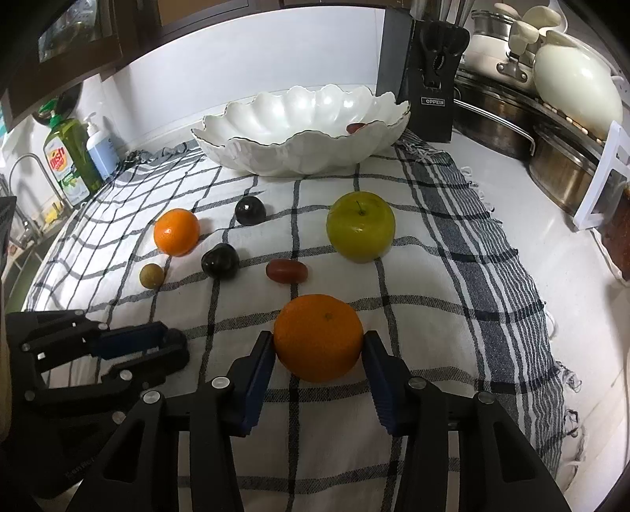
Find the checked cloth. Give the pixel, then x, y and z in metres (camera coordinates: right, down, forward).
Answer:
[433, 276], at (0.083, 0.004, 0.161)

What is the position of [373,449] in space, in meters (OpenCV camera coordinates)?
(0.028, 0.092, 0.098)

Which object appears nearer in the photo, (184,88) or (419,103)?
(419,103)

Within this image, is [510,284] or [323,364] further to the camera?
[510,284]

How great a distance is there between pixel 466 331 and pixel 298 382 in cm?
10.9

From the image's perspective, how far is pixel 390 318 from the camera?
0.145 m

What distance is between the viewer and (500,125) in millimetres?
262

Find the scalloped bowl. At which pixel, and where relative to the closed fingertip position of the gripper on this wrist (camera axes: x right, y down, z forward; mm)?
[299, 154], offset (-17, -139, 66)

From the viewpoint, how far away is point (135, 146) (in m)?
0.386

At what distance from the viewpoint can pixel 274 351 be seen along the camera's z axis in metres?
0.114

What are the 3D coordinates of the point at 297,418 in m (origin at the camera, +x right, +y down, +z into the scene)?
(-0.011, 0.079, 0.113)

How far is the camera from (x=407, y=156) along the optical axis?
10.86 inches

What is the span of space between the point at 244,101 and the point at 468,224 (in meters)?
0.455

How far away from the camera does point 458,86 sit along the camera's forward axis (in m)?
0.282

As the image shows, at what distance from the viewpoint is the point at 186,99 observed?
349 mm

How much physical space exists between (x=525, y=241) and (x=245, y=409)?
267 millimetres

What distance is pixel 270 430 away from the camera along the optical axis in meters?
0.109

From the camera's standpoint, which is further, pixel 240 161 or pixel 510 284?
pixel 240 161

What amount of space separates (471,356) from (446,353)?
0.059ft
